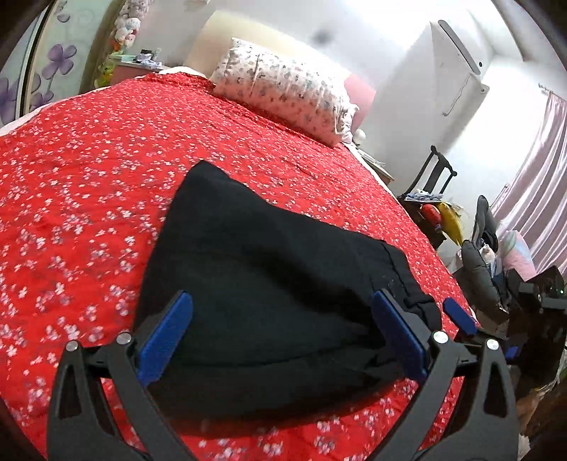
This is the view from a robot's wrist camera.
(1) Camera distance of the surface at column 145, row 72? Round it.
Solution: 90 cm
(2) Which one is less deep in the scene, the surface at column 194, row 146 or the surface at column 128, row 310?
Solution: the surface at column 128, row 310
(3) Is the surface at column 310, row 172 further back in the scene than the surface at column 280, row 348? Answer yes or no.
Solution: yes
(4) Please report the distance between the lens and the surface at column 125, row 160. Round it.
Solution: 26 cm
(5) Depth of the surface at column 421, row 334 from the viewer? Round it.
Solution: 7 cm
